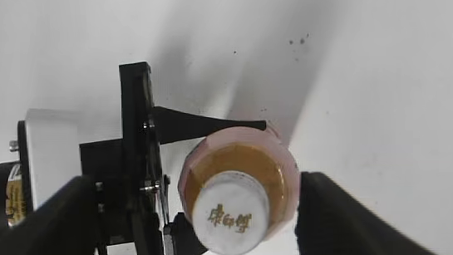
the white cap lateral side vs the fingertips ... right
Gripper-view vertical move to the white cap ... down
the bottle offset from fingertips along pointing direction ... 4 centimeters
